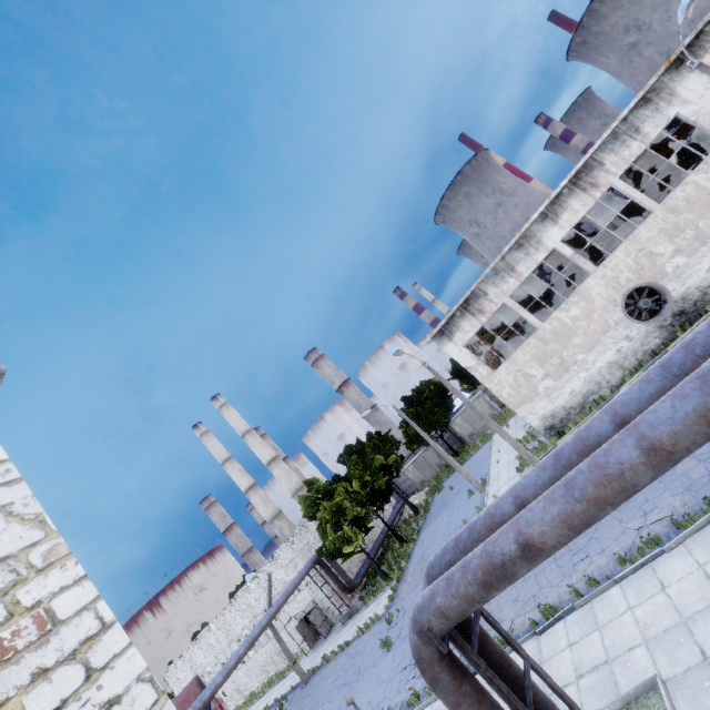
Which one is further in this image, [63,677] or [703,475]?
[703,475]

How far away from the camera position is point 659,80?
18344 millimetres

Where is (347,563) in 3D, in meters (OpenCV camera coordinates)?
(-0.70, 20.18, 34.44)

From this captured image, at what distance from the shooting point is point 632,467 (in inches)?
158

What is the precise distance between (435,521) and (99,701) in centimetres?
3067

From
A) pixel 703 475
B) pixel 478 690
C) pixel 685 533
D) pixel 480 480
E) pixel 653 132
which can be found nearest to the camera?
pixel 478 690

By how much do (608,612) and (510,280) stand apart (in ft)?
56.1

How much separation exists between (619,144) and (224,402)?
57165mm

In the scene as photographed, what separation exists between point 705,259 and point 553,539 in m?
22.1

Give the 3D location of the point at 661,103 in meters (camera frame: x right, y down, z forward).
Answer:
(15.90, -13.03, 18.41)

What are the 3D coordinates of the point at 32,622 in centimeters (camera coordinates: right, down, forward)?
(-264, 219, 290)

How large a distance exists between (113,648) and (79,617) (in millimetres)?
404

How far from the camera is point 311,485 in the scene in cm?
2995

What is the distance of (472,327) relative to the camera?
23016 mm

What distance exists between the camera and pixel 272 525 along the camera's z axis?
56.3 metres

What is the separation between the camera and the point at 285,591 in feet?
85.8

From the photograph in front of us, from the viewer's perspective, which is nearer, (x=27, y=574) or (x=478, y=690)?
(x=27, y=574)

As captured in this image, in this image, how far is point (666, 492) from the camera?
11.2m

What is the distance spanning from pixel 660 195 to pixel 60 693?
46386 millimetres

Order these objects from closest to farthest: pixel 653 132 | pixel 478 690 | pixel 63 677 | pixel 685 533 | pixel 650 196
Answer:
pixel 63 677 < pixel 478 690 < pixel 685 533 < pixel 653 132 < pixel 650 196

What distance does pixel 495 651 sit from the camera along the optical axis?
6.03 meters

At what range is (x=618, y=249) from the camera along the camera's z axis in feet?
64.5

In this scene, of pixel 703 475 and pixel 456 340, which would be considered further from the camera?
pixel 456 340
